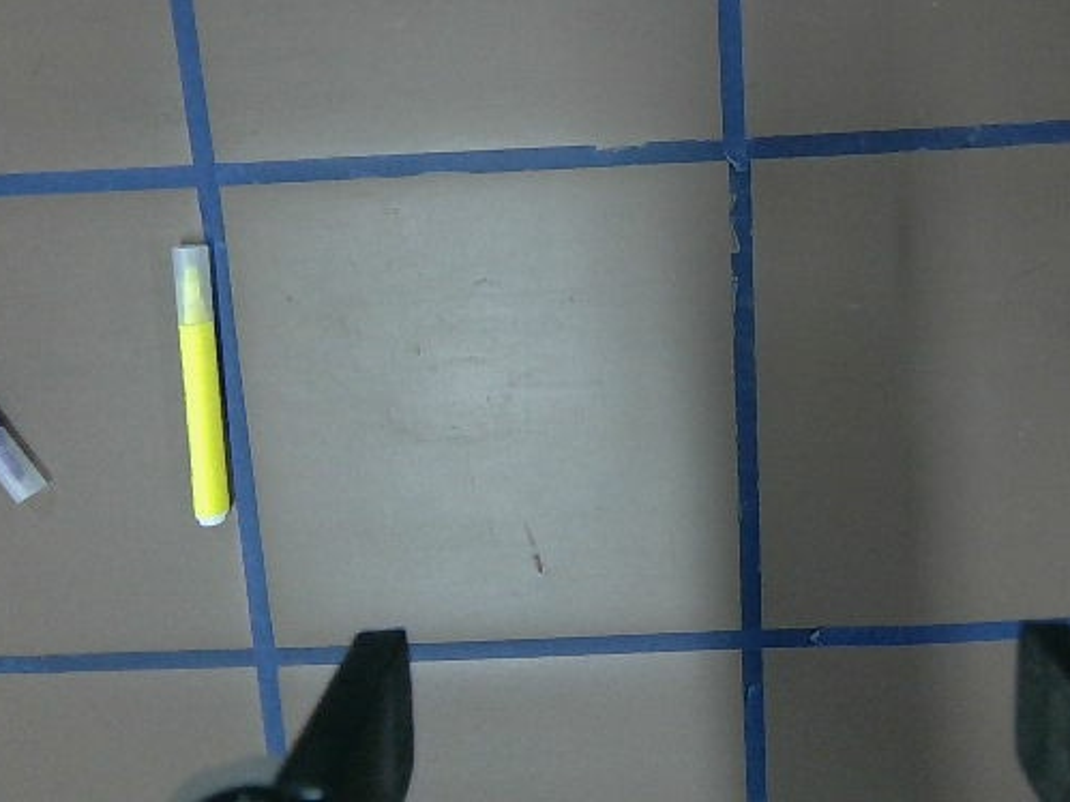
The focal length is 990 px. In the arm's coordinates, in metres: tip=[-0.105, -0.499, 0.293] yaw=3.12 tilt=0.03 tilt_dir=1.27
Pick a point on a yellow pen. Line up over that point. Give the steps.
Yellow pen: pixel (191, 256)
Where the gripper would land: (667, 319)
Gap right in the picture ~ -0.216 m
Gap up in the picture ~ 0.034 m
Picture right, in the arm's axes = (cos(yaw), sin(yaw)) = (cos(3.12), sin(3.12)) = (-1.000, 0.022)
Picture up, in the arm's axes = (-sin(yaw), cos(yaw)) = (-0.022, -1.000)
Move = gap right * picture right + gap up * picture up = -0.216 * (-1.000, 0.022) + 0.034 * (-0.022, -1.000) = (0.215, -0.039) m
Goal = tip + move = (-0.105, -0.499) + (0.215, -0.039) = (0.110, -0.538) m
Distance to move = sqrt(0.215**2 + (-0.039)**2) = 0.219 m
Lined up already (within 0.02 m)? 0.219 >= 0.02, so no
